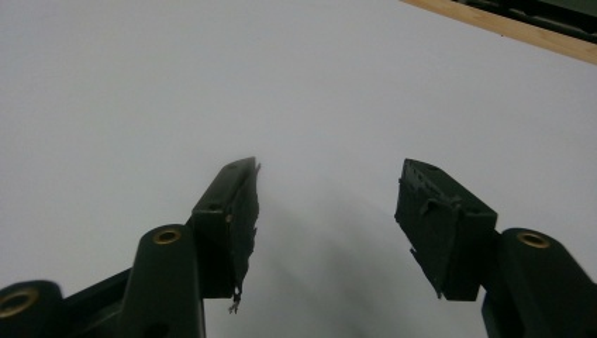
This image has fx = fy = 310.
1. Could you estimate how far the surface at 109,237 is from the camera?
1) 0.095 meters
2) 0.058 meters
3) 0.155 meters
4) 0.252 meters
3)
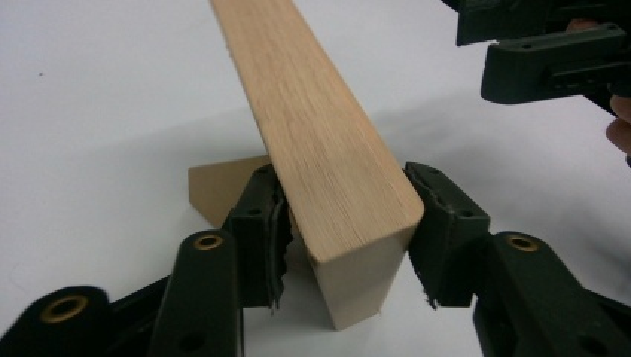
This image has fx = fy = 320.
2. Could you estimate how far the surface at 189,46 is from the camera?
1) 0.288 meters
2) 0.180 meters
1)
